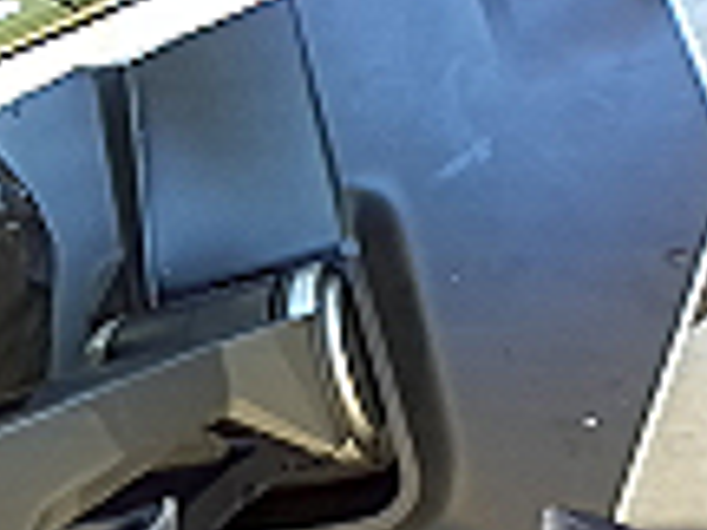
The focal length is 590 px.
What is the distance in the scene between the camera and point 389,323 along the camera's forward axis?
0.407 meters

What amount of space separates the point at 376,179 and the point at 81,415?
0.971 feet

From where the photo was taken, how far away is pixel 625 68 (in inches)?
15.49

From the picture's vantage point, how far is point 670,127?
0.382 m

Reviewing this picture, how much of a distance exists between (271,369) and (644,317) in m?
0.227

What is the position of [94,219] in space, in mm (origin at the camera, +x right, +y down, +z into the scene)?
(-240, -43, 524)

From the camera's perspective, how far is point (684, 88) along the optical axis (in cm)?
38.2

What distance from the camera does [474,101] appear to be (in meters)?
0.419

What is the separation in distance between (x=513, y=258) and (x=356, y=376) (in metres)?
0.131

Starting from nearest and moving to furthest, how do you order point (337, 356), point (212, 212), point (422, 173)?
point (337, 356) → point (422, 173) → point (212, 212)

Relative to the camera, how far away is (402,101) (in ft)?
1.420

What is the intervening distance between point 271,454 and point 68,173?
38.7cm

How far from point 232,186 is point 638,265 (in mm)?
314

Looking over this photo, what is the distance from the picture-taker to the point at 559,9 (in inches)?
16.04

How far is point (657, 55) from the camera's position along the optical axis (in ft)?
1.273

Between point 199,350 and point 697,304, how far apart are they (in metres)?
0.287

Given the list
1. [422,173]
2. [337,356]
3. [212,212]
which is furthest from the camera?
[212,212]

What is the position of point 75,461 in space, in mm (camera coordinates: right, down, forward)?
(-81, 58, 165)

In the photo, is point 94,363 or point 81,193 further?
point 81,193

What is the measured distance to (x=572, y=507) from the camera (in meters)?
0.374

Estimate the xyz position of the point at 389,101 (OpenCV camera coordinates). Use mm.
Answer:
(25, -120, 435)

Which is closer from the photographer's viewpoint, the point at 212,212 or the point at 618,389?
the point at 618,389
